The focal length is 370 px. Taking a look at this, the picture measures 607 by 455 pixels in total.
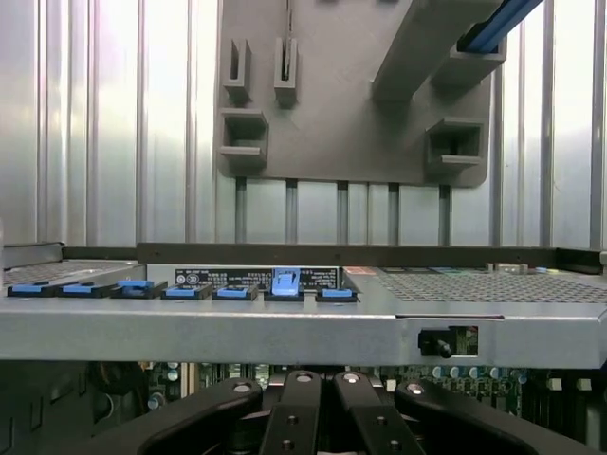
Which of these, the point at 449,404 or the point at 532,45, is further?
the point at 532,45

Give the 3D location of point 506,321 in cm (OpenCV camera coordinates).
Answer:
(6.7, 3.0, 12.2)

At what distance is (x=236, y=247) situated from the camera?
0.278m

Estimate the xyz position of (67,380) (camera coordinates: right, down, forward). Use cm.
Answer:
(-12.4, 7.9, 19.5)

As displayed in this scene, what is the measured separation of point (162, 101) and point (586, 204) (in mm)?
342

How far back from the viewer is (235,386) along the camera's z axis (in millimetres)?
103

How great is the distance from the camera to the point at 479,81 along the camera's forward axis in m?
0.279

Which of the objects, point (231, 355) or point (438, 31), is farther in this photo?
point (438, 31)

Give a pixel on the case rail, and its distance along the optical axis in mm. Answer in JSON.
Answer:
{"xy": [285, 328], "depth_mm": 123}

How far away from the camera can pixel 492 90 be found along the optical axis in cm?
29.2

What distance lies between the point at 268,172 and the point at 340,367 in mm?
192

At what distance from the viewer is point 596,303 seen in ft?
0.478

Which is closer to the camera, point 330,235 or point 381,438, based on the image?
point 381,438

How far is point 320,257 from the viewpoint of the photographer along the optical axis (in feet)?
0.907

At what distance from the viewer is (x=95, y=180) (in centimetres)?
29.1

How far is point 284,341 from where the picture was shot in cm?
12.3

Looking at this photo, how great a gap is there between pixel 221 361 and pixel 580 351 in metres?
0.119

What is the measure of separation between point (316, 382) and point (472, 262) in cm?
20.6
